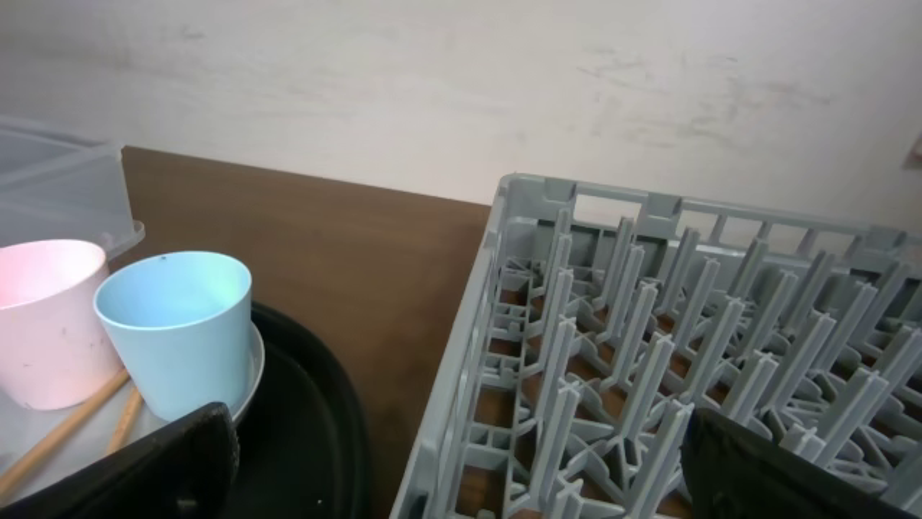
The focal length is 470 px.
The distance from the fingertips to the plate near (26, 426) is 32.0cm.
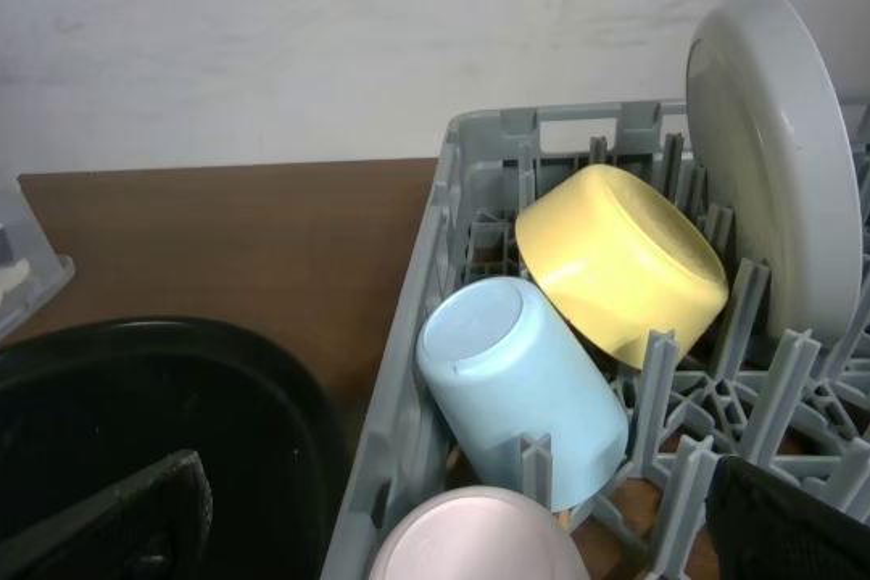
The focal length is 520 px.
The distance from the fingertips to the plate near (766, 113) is 19.0cm.
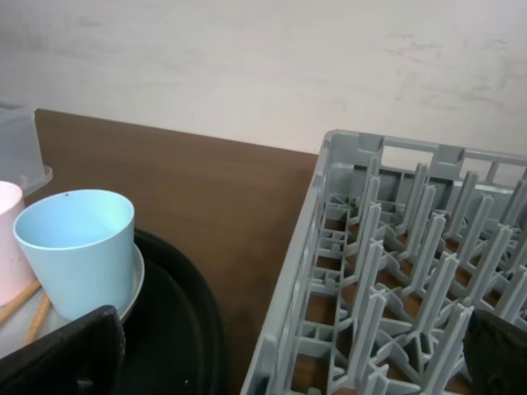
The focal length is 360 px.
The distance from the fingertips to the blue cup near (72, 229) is 28.0cm.
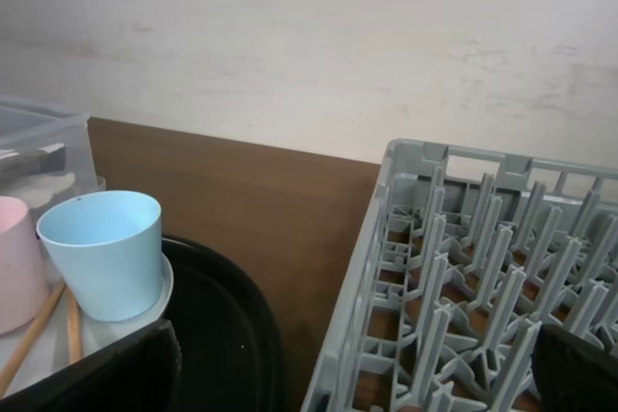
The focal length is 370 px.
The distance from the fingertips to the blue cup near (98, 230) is 28.1cm.
